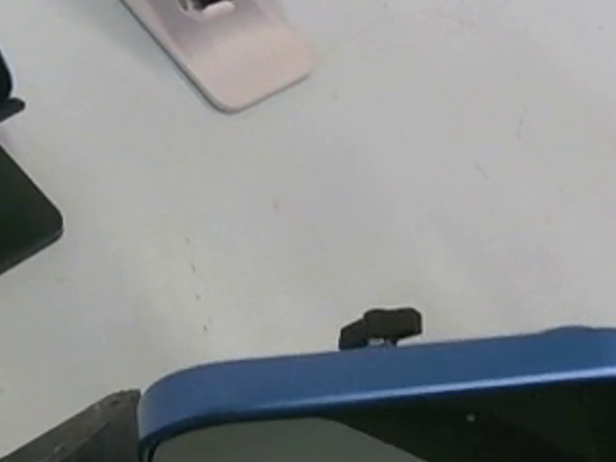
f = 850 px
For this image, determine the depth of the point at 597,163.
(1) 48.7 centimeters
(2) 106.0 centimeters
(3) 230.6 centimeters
(1) 48.7 centimeters

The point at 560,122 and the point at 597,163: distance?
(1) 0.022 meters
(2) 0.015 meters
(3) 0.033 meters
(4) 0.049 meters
(3) 0.033 meters

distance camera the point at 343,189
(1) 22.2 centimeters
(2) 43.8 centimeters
(2) 43.8 centimeters

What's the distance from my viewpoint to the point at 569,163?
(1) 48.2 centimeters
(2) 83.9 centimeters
(1) 48.2 centimeters

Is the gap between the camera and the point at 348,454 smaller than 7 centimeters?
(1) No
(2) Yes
(1) No

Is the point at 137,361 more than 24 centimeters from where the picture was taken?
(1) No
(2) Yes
(2) Yes

